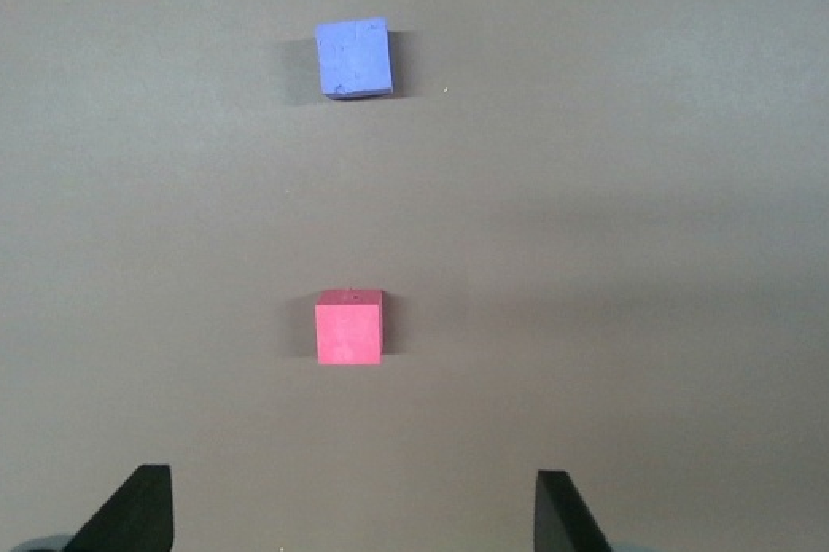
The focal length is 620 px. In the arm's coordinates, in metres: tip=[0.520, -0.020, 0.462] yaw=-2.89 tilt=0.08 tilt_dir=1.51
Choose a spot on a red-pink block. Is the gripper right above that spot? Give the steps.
Red-pink block: pixel (347, 314)
Going straight down, the gripper lands at: (394, 258)
Error right in the image ≈ -0.043 m
Error up in the image ≈ -0.043 m
Image right, in the arm's axes = (cos(yaw), sin(yaw)) = (cos(-2.89), sin(-2.89)) = (-0.969, -0.249)
Image up, in the arm's axes = (-sin(yaw), cos(yaw)) = (0.249, -0.969)
Move = error right × image right + error up × image up = -0.043 × (-0.969, -0.249) + (-0.043) × (0.249, -0.969) = (0.031, 0.052) m
Target = tip + move = (0.520, -0.020) + (0.031, 0.052) = (0.551, 0.032) m
Length of the move = √(0.031² + 0.052²) = 0.061 m
Lined up (within 0.02 m)? 0.061 ≥ 0.02, so no
